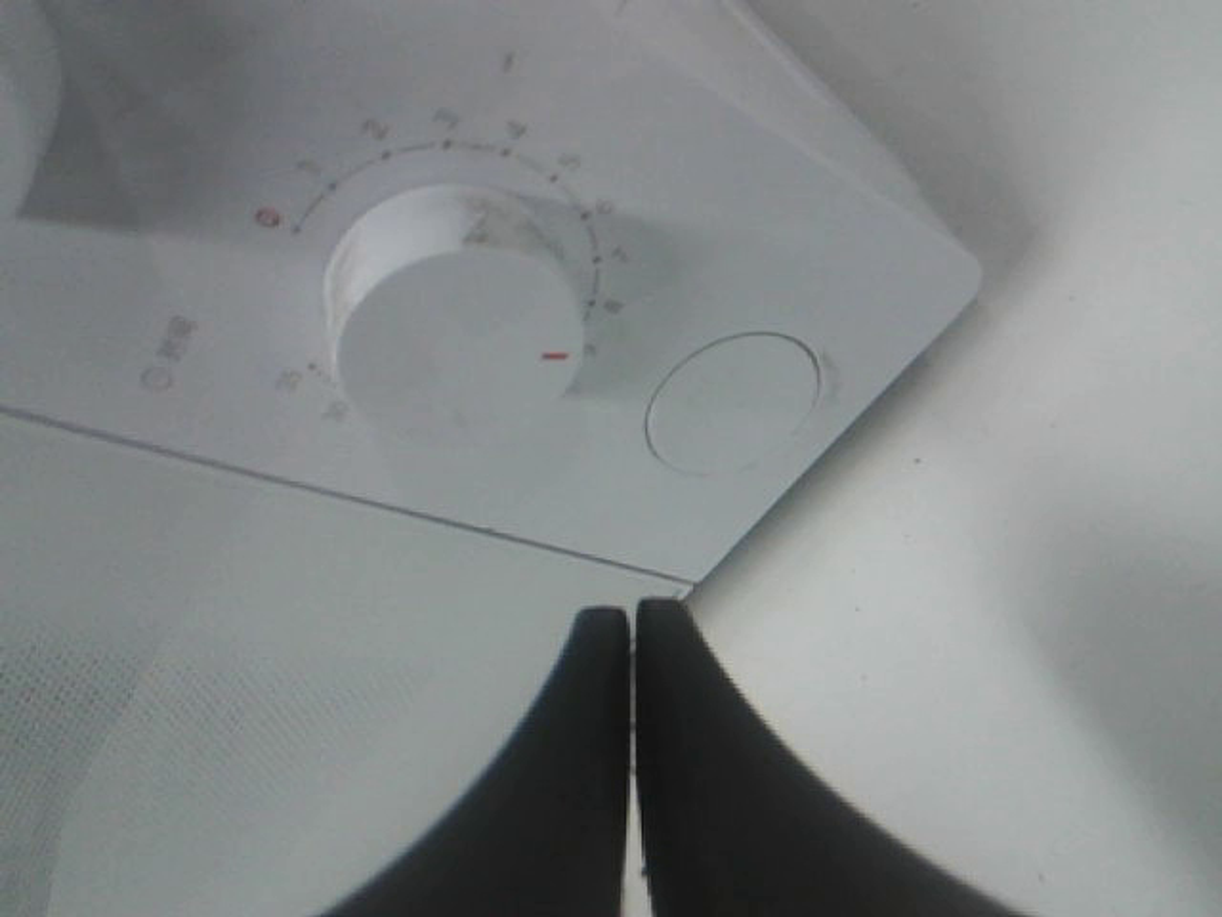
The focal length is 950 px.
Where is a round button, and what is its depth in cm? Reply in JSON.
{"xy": [737, 402], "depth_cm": 18.4}
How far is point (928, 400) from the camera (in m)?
0.210
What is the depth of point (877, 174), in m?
0.176
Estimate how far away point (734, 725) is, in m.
0.087
